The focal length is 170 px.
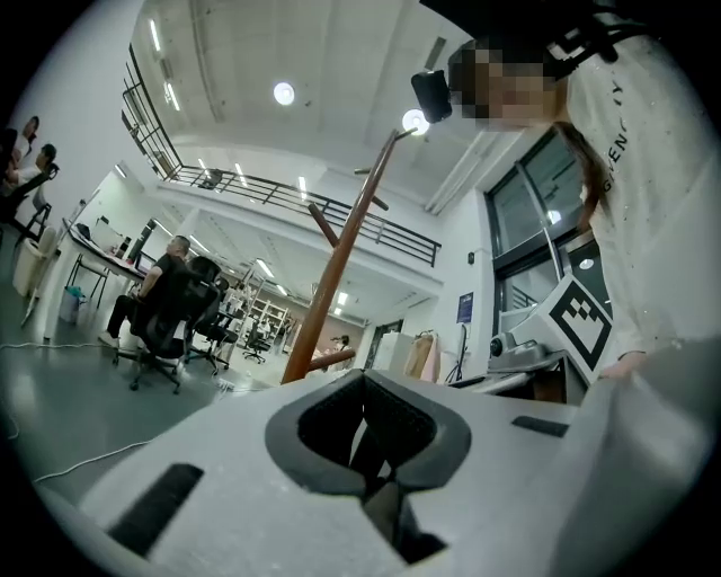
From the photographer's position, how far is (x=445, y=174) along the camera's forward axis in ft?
11.34

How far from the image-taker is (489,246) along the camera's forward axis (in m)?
2.42

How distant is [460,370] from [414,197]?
4.18m

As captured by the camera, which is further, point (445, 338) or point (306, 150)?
point (306, 150)

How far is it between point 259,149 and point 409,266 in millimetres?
5222

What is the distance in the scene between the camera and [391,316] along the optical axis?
200.51 inches

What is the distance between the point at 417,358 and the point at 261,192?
183.68 inches

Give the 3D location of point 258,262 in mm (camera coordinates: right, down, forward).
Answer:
(-2956, -722, 4446)

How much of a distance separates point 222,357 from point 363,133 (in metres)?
5.55

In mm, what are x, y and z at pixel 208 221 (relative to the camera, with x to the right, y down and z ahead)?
(-4044, -1748, 3460)

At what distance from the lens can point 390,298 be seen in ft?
14.88

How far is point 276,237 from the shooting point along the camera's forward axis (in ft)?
10.13

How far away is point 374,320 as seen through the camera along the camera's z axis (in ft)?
18.09

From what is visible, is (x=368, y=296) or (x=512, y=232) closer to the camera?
(x=512, y=232)

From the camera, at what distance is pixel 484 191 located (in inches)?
115.49

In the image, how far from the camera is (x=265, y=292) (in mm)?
5235

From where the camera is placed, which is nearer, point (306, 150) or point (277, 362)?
point (306, 150)

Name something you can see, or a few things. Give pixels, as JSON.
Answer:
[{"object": "dark strip", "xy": [366, 435]}]
